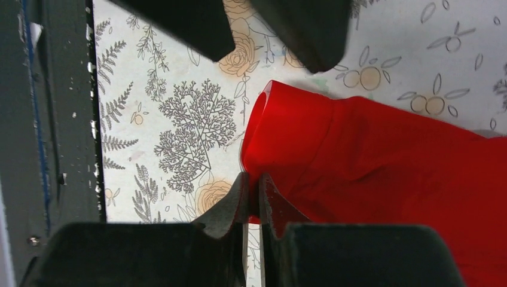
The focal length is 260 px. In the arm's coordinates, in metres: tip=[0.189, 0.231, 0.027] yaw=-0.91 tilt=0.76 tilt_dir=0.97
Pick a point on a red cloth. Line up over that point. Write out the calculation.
Red cloth: pixel (368, 164)
Spot straight below the gripper: (265, 168)
Offset right in the picture ≈ 0.061 m
Offset up in the picture ≈ 0.011 m
Picture right, in the arm's axes = (cos(yaw), sin(yaw)) = (cos(-0.91), sin(-0.91)) = (0.614, -0.790)
Picture up, in the arm's axes = (-sin(yaw), cos(yaw)) = (0.790, 0.614)
Move = offset right * picture right + offset up * picture up = 0.061 * (0.614, -0.790) + 0.011 * (0.790, 0.614) = (0.046, -0.041) m
New position = tip + move = (0.189, 0.231) + (0.046, -0.041) = (0.235, 0.190) m
Length of the move = sqrt(0.046^2 + (-0.041)^2) = 0.062 m
Lined up to begin with (within 0.02 m)? 0.062 >= 0.02, so no
